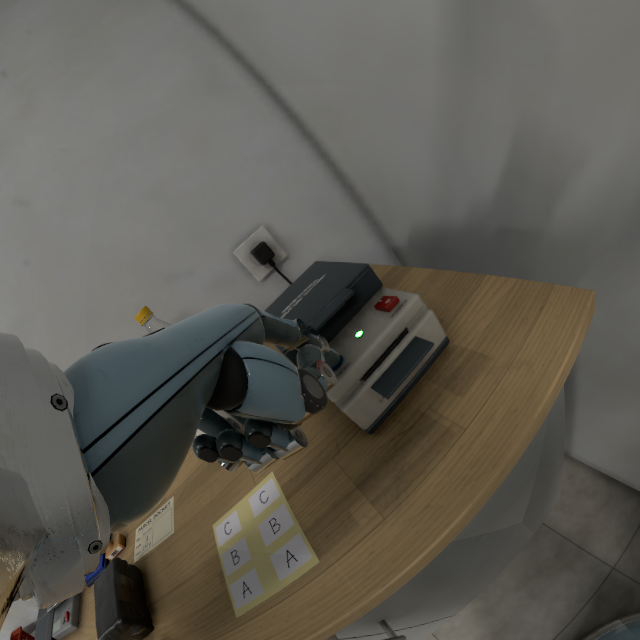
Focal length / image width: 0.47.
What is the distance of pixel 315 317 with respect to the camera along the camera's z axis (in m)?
0.28

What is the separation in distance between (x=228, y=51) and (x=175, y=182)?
1.138 feet

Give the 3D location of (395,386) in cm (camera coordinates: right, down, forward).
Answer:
(5.9, 5.2, 22.4)

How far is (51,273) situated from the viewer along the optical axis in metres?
0.42

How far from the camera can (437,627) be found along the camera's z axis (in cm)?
43.5

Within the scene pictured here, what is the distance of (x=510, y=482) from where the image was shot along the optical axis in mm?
266

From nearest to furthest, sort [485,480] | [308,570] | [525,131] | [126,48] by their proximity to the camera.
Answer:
[485,480] → [308,570] → [525,131] → [126,48]

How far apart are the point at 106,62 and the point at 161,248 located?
18.72 inches

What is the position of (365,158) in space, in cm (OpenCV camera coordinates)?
(8.9, -31.6, 52.3)

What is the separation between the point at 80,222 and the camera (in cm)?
43.2

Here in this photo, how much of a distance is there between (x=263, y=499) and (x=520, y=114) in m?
0.52

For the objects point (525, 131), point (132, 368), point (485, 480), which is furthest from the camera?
point (525, 131)

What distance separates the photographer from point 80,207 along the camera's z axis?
425mm

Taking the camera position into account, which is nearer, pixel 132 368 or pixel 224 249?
pixel 132 368

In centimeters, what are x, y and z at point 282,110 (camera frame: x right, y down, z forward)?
(-8.3, -46.4, 54.7)

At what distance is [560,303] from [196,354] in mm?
288

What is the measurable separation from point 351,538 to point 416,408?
0.413 feet

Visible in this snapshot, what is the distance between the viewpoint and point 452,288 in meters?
0.34

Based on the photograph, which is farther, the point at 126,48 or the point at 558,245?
the point at 126,48

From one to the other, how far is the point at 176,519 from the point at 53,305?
47.0cm

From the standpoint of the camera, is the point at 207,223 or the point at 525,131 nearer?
the point at 525,131

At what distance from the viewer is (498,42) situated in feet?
0.58

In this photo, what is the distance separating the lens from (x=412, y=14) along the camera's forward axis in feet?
0.69
